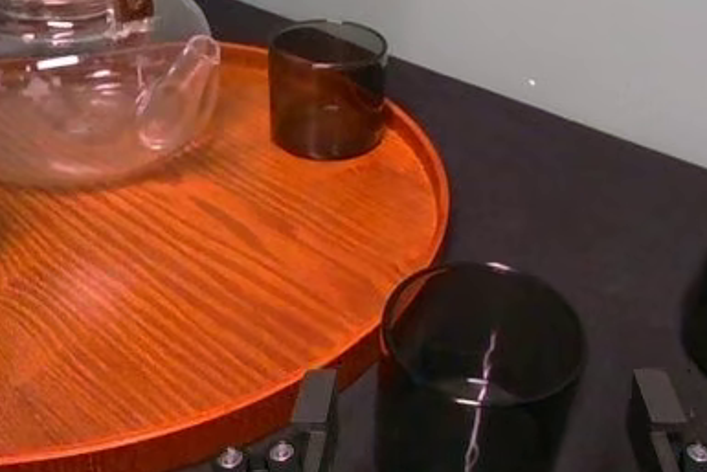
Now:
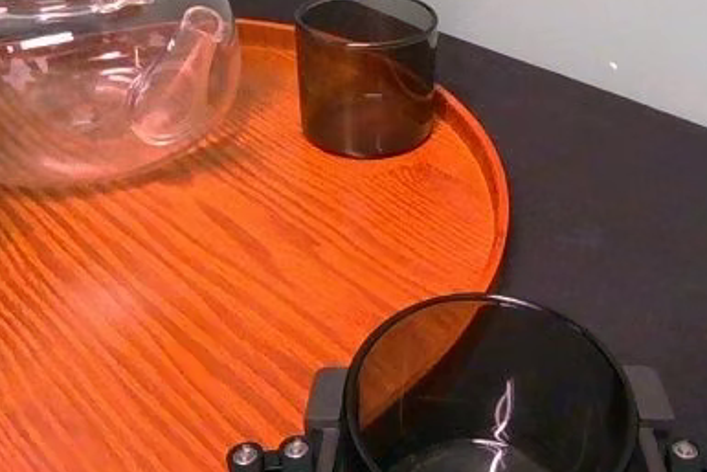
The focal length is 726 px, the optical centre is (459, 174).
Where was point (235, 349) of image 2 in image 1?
[237, 307]
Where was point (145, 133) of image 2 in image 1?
[146, 139]
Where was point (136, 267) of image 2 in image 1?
[145, 247]
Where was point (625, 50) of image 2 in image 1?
[541, 69]
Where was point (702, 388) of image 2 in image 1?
[599, 327]
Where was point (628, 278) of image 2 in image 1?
[544, 250]
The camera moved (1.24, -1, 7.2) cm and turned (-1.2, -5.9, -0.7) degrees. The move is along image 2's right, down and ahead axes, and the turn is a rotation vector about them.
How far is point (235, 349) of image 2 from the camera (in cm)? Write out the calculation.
In image 1: (237, 307)
Lens distortion: small
Without the rotation = (237, 307) rotated by (1.2, 5.9, 0.7) degrees = (316, 286)
Parallax in x = 316 - 235 = 81 px
Pixels from centre = 316 - 459 = -143 px
Depth = (focal length * move right - pixels from centre * move ahead) / parallax = (726 * 1.24 - (-143) * 7.2) / 81 = (900.24 - (-1029.6)) / 81 = 1929.84 / 81 = 23.8 cm
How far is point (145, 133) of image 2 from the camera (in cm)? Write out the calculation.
In image 1: (146, 139)
Lens distortion: small
Without the rotation = (146, 139) rotated by (1.2, 5.9, 0.7) degrees = (231, 122)
Parallax in x = 231 - 145 = 86 px
Pixels from centre = 231 - 459 = -228 px
Depth = (focal length * move right - pixels from centre * move ahead) / parallax = (726 * 1.24 - (-228) * 7.2) / 86 = (900.24 - (-1641.6)) / 86 = 2541.84 / 86 = 29.6 cm
